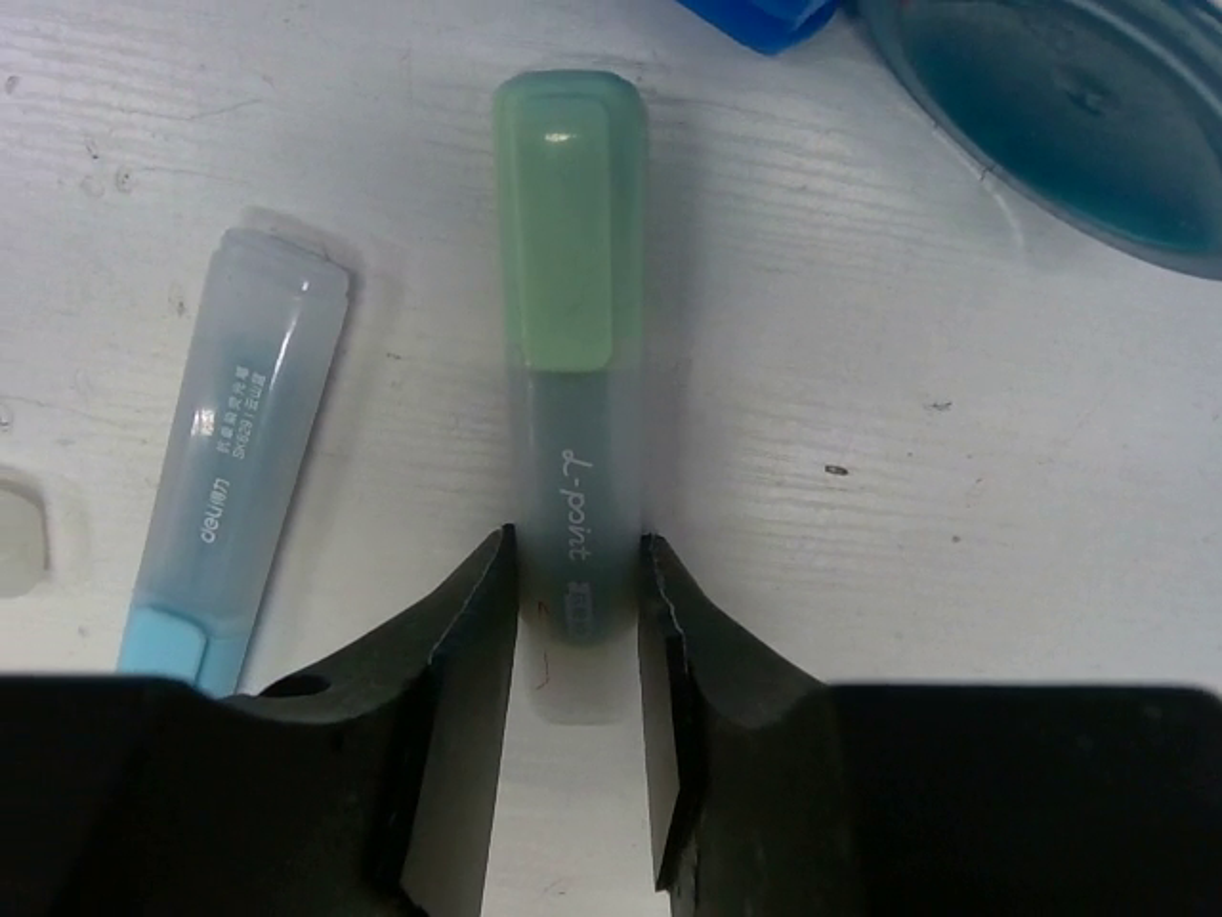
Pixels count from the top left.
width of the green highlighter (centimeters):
2.2
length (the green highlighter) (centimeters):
9.8
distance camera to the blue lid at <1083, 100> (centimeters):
8.7
